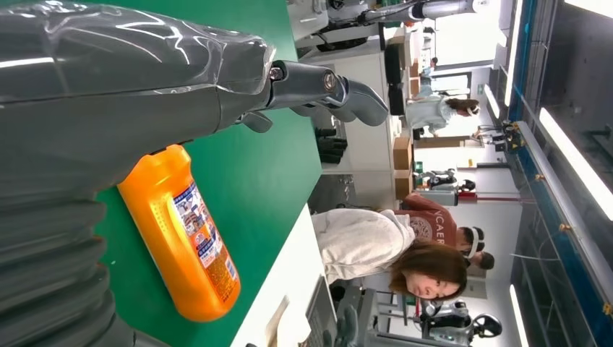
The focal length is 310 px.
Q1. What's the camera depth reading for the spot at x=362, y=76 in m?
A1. 2.30

